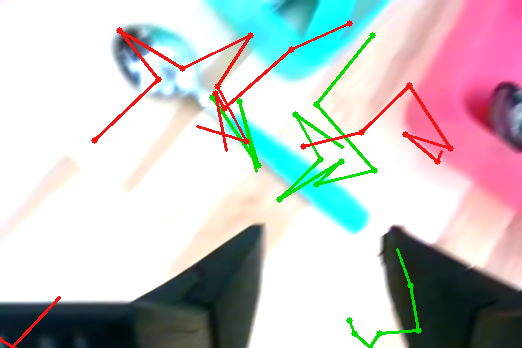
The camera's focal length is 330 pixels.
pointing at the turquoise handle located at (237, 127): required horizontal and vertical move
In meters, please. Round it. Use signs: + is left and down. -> (0.04, -0.02)
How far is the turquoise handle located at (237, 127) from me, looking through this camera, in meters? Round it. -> 0.20
